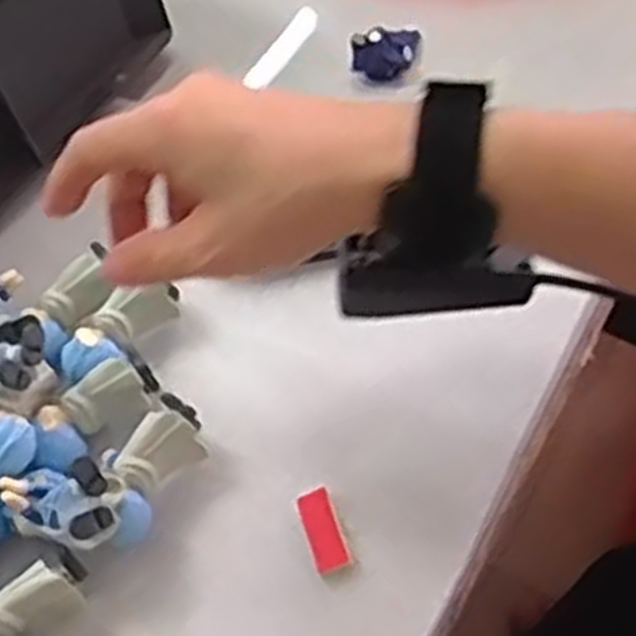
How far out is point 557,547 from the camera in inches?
43.22

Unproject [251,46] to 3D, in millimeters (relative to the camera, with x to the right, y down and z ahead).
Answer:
(-38, -157, 605)

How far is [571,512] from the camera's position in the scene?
108.8 centimetres

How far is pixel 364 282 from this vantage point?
0.379 metres

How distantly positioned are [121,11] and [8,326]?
21.2 centimetres

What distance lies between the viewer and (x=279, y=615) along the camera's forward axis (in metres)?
0.410

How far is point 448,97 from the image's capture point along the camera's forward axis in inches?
12.99

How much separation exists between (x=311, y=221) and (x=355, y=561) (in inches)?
5.93

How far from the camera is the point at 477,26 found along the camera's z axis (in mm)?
576

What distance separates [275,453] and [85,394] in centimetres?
8.3

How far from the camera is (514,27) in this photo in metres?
0.574

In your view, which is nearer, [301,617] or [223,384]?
[301,617]

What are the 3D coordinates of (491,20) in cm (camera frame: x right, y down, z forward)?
(9.7, -16.6, 57.5)

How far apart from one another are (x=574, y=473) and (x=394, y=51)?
64.0 cm

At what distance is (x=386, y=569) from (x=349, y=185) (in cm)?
16.7

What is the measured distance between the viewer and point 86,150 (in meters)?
0.361

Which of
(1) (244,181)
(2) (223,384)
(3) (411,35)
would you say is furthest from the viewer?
(3) (411,35)

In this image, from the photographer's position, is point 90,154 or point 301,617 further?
point 301,617

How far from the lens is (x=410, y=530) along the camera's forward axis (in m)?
0.421

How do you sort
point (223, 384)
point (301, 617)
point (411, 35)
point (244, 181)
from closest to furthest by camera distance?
point (244, 181) → point (301, 617) → point (223, 384) → point (411, 35)

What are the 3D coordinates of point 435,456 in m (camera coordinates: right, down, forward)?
(0.049, 0.057, 0.436)

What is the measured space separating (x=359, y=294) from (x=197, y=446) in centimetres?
10.6
